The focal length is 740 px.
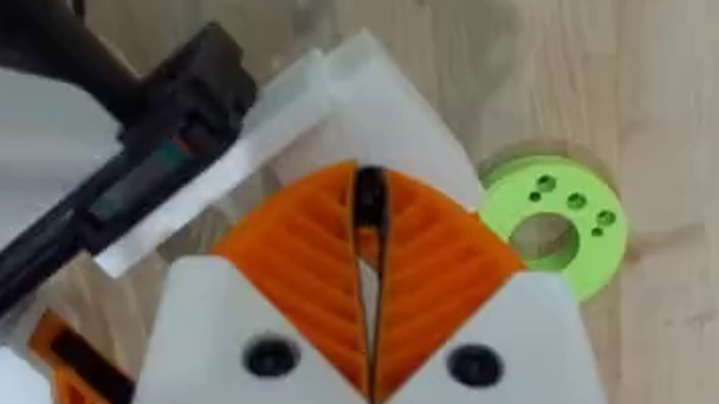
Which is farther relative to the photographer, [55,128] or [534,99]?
[534,99]

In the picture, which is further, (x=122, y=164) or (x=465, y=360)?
(x=122, y=164)

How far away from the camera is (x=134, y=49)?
1.183 feet

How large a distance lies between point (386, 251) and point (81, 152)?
0.072 meters

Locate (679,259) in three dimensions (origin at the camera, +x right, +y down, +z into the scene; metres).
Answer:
(0.180, 0.032, 0.418)

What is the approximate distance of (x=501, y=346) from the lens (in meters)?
0.144

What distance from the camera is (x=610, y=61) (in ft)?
1.208

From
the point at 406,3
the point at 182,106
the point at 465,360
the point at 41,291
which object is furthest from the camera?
the point at 406,3

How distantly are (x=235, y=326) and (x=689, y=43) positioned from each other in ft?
1.014

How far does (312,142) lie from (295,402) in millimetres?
74

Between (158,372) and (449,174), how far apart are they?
3.81 inches

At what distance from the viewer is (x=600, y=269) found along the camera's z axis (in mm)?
398

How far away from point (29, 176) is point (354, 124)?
0.075m

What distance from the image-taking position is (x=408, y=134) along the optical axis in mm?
188

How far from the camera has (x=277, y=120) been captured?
173mm

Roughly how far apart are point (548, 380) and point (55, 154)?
109mm

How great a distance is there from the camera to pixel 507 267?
16.5 centimetres

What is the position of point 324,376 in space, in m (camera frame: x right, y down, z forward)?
(-0.006, 0.032, 0.135)

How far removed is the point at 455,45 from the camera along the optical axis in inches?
14.29

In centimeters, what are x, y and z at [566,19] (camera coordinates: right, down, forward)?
(10.1, -9.0, 35.9)

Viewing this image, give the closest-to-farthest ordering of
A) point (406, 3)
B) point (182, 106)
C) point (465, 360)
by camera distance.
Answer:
point (465, 360)
point (182, 106)
point (406, 3)

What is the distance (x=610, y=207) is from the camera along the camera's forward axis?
383mm

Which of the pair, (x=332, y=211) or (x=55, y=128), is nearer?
(x=55, y=128)
